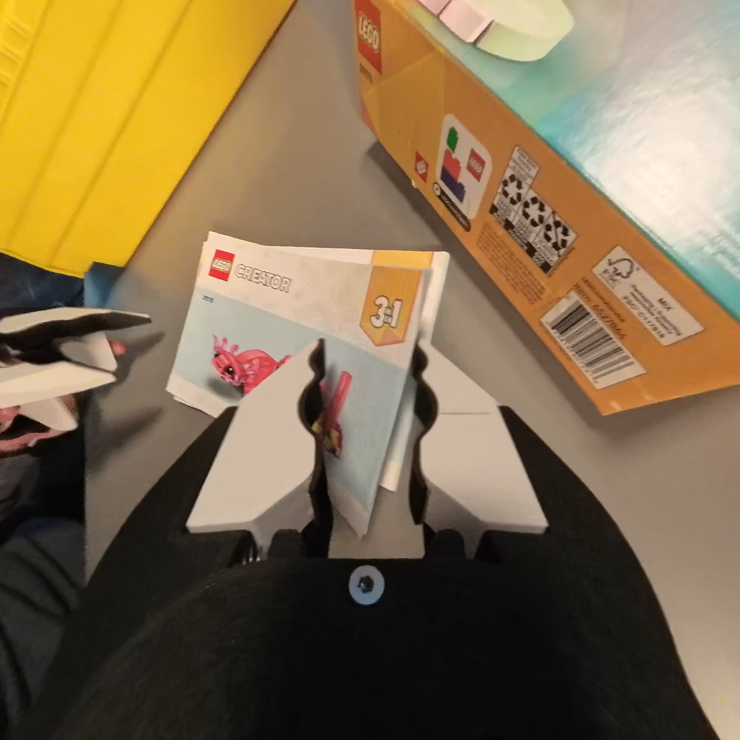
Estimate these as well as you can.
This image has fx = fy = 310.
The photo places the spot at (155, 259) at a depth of 28.0 centimetres.
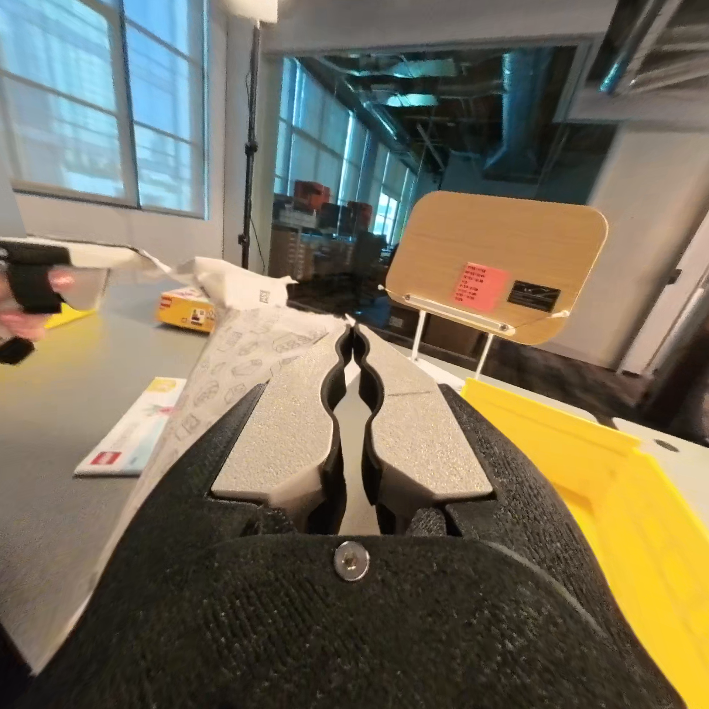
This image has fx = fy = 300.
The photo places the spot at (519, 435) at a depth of 42.0 centimetres.
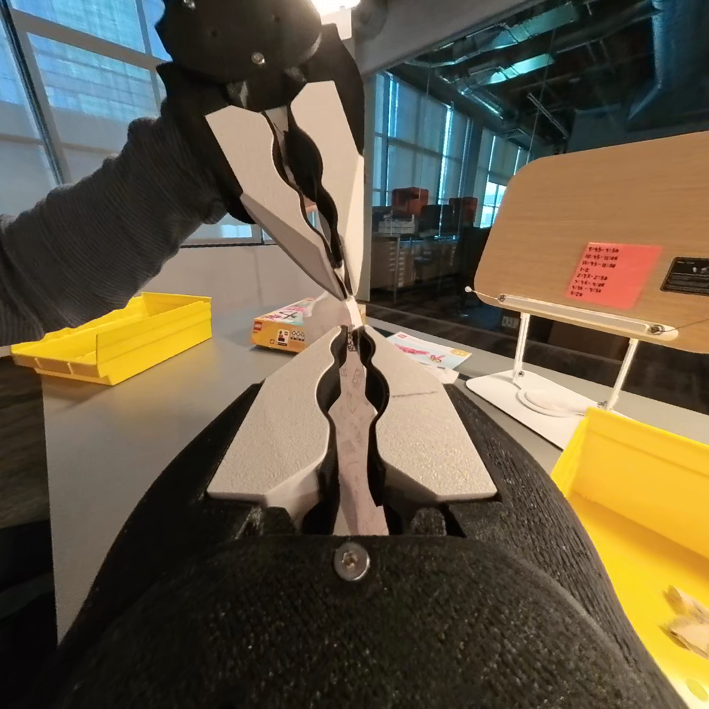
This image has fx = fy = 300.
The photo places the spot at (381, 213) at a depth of 392.4 centimetres.
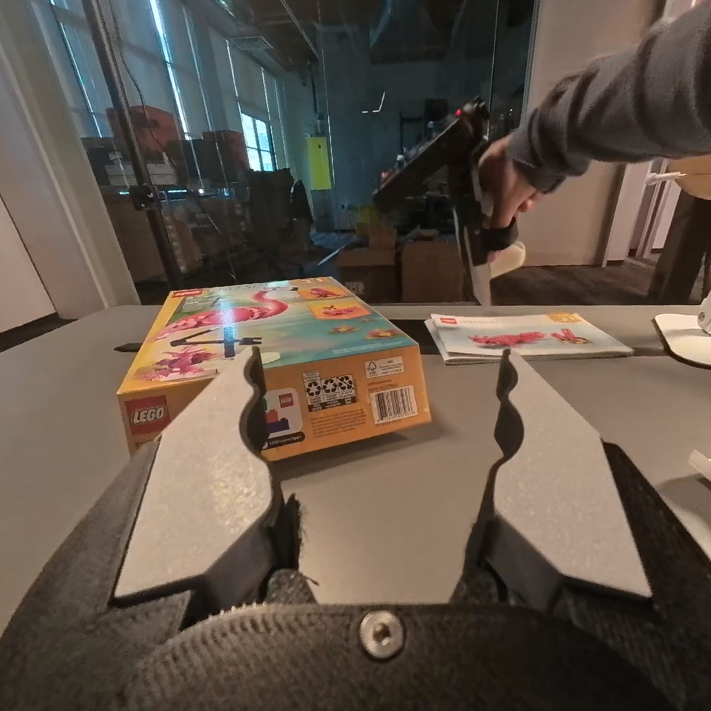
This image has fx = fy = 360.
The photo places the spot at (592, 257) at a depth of 372.0 centimetres.
